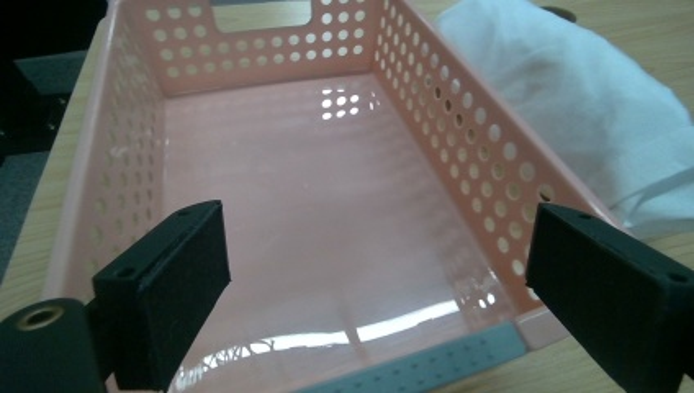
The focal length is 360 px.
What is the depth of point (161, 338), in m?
0.065
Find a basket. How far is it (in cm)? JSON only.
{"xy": [324, 121], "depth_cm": 29.9}
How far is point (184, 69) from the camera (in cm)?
29.8
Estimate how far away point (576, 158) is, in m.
0.208
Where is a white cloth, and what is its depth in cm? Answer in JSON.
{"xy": [611, 118], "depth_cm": 19.7}
